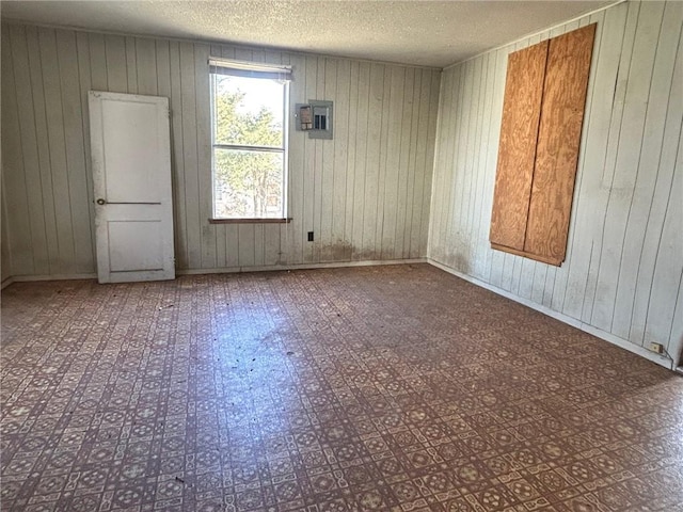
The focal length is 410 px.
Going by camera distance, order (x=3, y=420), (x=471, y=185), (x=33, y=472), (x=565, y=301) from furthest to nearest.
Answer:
(x=471, y=185), (x=565, y=301), (x=3, y=420), (x=33, y=472)

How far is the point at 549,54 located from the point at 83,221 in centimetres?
496

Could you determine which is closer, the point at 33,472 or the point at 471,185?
the point at 33,472

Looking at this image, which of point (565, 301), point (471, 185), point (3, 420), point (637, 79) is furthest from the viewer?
point (471, 185)

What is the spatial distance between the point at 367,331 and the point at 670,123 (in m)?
2.60

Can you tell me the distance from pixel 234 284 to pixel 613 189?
12.1 ft

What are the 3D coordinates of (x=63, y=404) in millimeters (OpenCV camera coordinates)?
(-1486, 796, 2215)

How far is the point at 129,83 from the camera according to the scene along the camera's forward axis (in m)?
4.36

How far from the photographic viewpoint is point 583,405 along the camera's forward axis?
2.35 meters

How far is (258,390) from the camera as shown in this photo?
242cm

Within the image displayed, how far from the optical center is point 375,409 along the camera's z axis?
89.3 inches

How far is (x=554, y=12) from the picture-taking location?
3391 mm

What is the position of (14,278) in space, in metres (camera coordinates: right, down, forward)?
(-3.45, 0.24, 4.37)

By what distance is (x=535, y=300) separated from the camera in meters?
4.04

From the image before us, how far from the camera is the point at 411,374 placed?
266 cm

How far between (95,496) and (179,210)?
11.7 feet

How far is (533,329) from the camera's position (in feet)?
11.5

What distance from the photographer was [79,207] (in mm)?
4461

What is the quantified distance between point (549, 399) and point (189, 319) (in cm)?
275

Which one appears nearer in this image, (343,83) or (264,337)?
(264,337)

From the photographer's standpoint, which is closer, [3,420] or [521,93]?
[3,420]

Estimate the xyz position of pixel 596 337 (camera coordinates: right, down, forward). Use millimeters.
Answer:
(2068, 663, 3365)

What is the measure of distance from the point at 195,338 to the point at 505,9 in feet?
11.8
